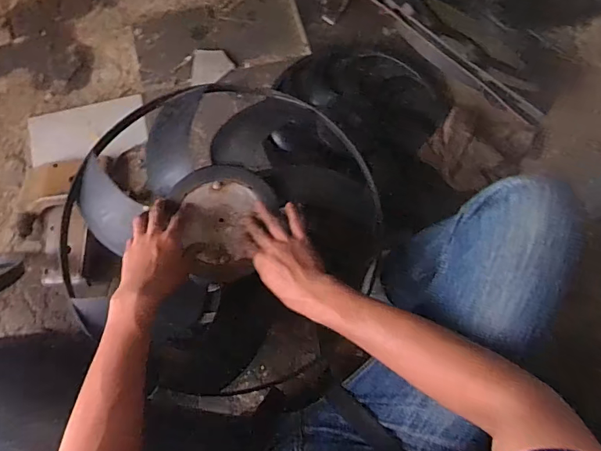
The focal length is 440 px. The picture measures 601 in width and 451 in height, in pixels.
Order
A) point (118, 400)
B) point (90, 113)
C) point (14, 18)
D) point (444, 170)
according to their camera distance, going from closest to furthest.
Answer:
point (118, 400) → point (444, 170) → point (90, 113) → point (14, 18)

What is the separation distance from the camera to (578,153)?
95.3cm

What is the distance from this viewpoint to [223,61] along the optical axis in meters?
1.046

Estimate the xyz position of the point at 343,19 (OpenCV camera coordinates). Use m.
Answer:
(0.101, -0.482, 1.032)

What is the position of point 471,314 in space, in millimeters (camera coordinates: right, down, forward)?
(180, 93, 465)

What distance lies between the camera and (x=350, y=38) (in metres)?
1.018

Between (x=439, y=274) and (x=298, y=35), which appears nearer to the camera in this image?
(x=439, y=274)

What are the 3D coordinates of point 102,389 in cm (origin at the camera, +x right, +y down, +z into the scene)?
(-19.1, 15.8, 42.7)

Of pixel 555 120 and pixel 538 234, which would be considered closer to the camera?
pixel 538 234

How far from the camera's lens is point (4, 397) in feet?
1.422

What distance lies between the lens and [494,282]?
450 mm

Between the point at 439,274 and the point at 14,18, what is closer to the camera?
the point at 439,274

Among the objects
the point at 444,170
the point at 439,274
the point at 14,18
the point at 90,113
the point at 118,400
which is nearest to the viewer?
the point at 118,400

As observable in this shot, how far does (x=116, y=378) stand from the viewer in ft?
1.426

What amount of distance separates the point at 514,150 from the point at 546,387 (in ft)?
2.135

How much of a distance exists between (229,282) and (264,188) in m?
0.144

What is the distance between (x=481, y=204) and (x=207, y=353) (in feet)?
1.345

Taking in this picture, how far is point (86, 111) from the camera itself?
3.299 feet

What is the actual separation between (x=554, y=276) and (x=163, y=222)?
45.3 centimetres

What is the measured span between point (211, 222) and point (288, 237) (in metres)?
0.143

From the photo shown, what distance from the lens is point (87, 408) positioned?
420mm

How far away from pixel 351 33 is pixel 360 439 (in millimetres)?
863

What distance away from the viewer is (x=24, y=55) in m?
1.078
